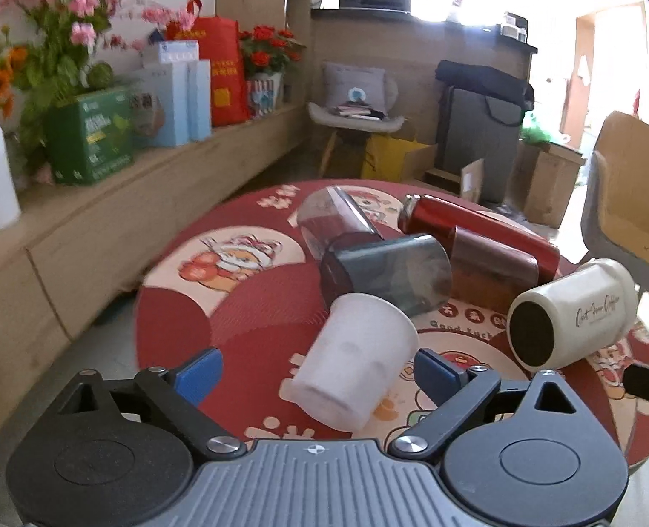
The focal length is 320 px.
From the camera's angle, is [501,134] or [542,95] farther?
[542,95]

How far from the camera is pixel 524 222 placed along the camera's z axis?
146.2 centimetres

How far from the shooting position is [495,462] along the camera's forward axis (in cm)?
4.8

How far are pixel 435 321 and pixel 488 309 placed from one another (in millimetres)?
65

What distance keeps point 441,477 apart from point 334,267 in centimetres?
18.8

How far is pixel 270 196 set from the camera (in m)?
0.470

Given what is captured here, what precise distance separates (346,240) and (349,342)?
0.107m

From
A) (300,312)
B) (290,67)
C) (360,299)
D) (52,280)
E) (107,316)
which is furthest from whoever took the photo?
(290,67)

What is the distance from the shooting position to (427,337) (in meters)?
0.246

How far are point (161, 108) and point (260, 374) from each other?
0.766 meters

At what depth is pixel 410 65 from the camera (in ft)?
4.929

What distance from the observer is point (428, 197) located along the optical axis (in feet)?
1.158

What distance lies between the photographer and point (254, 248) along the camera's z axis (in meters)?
0.341

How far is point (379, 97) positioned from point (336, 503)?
170.8 centimetres

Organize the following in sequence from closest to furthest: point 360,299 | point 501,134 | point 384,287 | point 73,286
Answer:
point 360,299 → point 384,287 → point 73,286 → point 501,134

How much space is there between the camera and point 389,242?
0.787 feet

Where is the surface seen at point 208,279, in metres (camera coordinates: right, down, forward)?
(-0.111, 0.015, 0.288)

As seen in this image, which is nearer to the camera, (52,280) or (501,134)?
(52,280)

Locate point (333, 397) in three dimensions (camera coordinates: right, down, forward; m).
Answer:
(0.005, 0.066, 0.148)

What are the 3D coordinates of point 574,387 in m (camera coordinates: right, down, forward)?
(0.218, 0.104, 0.196)

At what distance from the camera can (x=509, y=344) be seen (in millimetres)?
232

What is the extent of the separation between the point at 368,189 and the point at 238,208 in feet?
0.719

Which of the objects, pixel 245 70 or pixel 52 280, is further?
pixel 245 70
